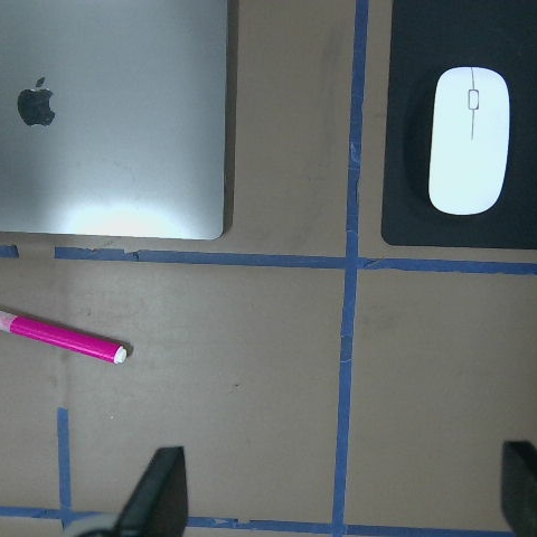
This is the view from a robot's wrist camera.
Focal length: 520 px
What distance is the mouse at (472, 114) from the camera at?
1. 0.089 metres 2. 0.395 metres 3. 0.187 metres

2.

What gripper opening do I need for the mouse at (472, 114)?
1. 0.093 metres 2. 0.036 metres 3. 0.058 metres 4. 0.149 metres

3.

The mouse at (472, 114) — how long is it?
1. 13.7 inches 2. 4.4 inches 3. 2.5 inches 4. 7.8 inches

2.

